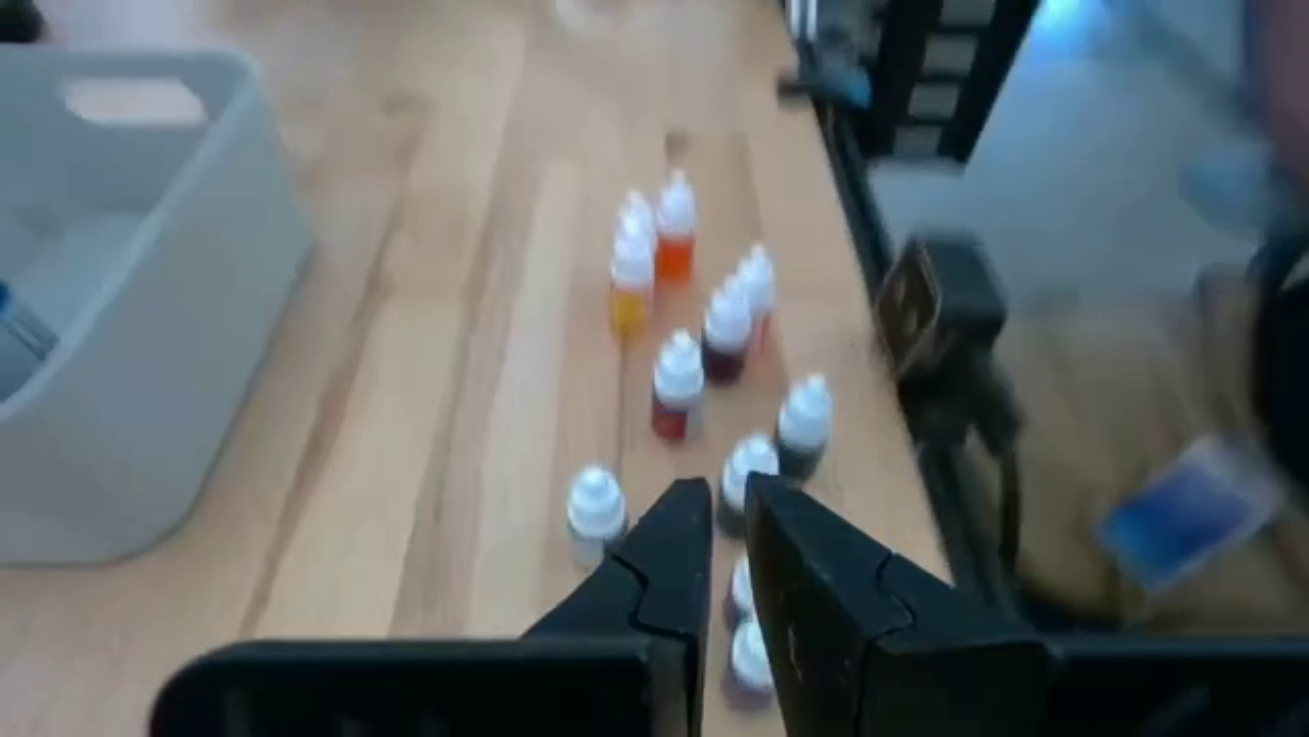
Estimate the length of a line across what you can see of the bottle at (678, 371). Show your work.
Actual size ≈ 4.3 cm
Edges: (678, 332), (678, 441)
Apparent size = 441 - 332 = 109 px
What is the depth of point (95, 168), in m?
0.304
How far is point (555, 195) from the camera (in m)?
0.358
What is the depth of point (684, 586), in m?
0.068
